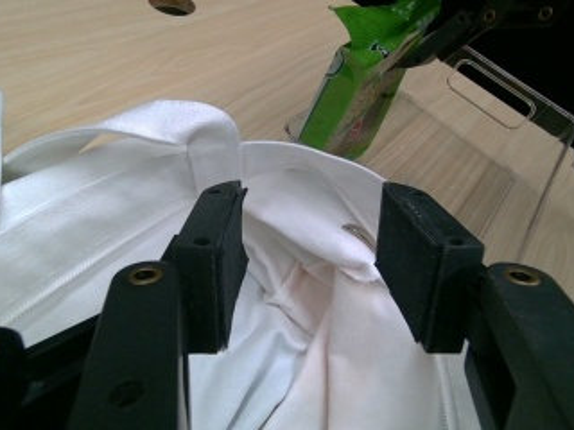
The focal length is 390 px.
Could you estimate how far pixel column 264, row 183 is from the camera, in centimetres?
20.9 centimetres
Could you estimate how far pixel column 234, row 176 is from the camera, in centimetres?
19.0 centimetres
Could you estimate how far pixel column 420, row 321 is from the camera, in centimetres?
8.5 centimetres
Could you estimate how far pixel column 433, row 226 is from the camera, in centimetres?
8.5 centimetres
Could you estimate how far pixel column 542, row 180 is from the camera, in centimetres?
42.3 centimetres
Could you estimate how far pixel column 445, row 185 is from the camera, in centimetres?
37.0 centimetres
